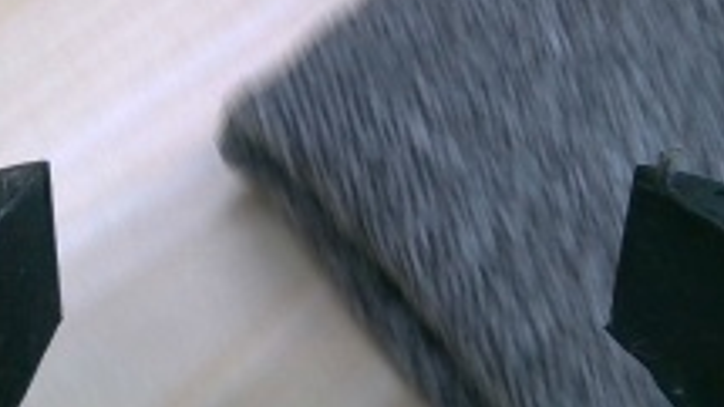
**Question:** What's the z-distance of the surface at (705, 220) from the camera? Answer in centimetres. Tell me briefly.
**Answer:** The surface at (705, 220) sits about 8.3 cm away.

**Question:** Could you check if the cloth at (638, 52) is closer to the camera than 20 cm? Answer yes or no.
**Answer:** Yes

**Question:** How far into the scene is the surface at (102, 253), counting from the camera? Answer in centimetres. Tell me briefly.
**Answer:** Around 14.5 cm.

